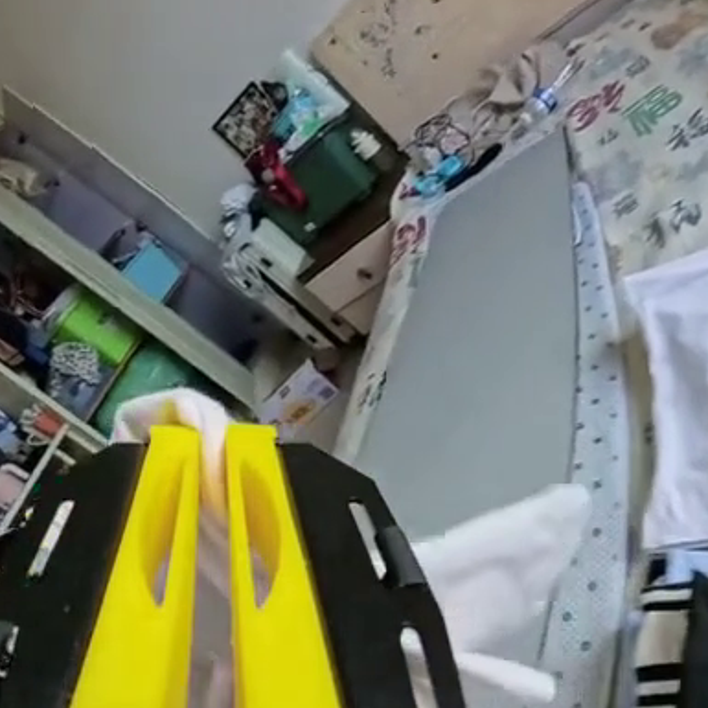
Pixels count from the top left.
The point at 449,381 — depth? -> It's 90.8 cm away.
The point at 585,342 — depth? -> It's 71.3 cm away.
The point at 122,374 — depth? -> It's 228.1 cm away.
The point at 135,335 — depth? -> It's 241.4 cm away.
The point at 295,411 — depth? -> It's 222.3 cm away.
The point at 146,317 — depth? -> It's 237.8 cm away.
